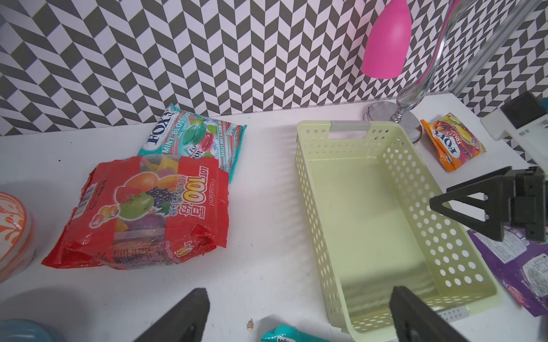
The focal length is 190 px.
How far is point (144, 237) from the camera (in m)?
0.225
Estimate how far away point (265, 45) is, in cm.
36.9
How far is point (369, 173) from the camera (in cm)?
40.5
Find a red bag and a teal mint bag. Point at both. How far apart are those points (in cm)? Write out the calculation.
Red bag: at (141, 213), depth ≈ 23.9 cm
Teal mint bag: at (193, 136), depth ≈ 36.3 cm
Gap in the image plane ≈ 11.7 cm
Depth gap = 36.3 − 23.9 = 12.4 cm
Total distance = √(gap in the image plane² + depth gap²) = √(11.7² + 12.4²) = 17.0 cm
